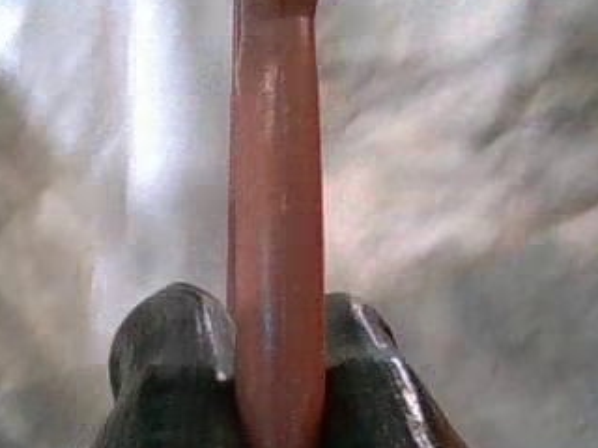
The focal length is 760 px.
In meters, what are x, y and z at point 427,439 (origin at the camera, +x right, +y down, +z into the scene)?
(0.011, 0.018, 0.064)

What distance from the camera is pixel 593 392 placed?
3.006 feet

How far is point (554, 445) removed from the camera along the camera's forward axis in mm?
879

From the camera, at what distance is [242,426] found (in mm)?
66

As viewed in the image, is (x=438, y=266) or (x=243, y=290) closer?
(x=243, y=290)

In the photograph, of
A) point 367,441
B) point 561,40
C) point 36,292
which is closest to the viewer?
point 367,441

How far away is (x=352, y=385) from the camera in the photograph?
6.9 cm

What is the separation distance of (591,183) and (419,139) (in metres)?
0.228

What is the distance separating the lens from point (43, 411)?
789 mm

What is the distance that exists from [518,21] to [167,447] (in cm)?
119.6

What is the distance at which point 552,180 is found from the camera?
3.412ft

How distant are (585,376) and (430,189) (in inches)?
11.43

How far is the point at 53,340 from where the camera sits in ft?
2.732

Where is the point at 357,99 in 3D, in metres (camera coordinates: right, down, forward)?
(0.076, -0.165, 1.057)

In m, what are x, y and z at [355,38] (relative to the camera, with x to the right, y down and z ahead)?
(0.076, -0.258, 1.111)

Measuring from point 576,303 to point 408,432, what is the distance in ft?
3.146

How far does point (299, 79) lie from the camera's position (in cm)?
8.2

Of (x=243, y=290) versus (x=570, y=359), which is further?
(x=570, y=359)

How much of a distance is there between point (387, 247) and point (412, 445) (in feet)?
2.947

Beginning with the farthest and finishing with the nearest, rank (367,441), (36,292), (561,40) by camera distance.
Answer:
(561,40) → (36,292) → (367,441)

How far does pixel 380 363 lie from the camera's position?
2.84 inches

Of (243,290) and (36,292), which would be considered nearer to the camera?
(243,290)
